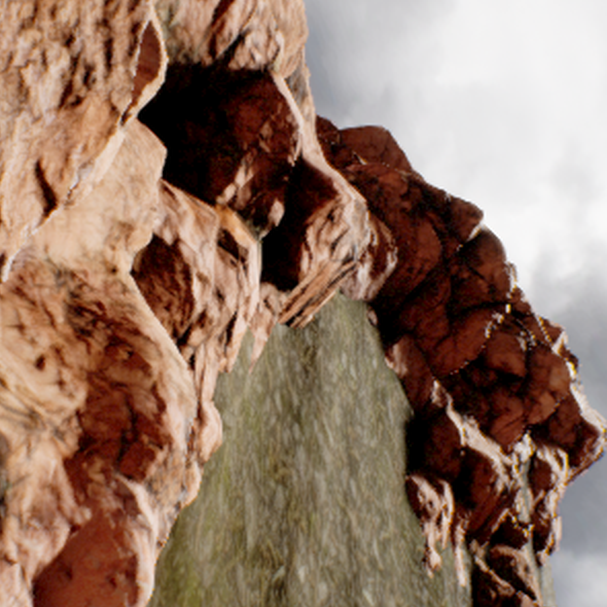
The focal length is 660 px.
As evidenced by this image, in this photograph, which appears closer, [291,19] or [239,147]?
[239,147]

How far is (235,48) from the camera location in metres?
22.5

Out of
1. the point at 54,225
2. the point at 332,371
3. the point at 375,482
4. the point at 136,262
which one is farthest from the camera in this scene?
the point at 375,482

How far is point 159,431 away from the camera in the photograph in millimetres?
13040

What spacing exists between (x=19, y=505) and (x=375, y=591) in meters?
26.8

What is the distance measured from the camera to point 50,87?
8024mm

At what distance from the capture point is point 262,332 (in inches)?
1010

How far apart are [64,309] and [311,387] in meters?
19.4

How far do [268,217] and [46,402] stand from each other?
1354 cm

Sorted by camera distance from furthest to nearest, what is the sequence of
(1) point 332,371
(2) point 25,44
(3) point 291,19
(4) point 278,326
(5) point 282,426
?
(1) point 332,371 → (4) point 278,326 → (5) point 282,426 → (3) point 291,19 → (2) point 25,44

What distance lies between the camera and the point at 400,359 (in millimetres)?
46926

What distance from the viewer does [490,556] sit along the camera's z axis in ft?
173

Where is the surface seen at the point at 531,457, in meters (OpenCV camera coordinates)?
(22.43, 15.26, 67.32)

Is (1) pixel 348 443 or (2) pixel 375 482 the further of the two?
(2) pixel 375 482

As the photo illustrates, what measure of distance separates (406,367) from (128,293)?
3507 centimetres

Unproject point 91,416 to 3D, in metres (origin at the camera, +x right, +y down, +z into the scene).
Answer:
(-4.08, 2.16, 12.35)

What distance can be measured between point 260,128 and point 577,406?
61720 mm

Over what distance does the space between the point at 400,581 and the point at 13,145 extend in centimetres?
3617

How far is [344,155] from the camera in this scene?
5805cm

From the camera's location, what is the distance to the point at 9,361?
11.3 metres

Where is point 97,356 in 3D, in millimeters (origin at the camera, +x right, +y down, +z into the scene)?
(-4165, 1066, 12983)

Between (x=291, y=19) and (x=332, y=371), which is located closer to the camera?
(x=291, y=19)

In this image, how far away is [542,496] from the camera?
224ft
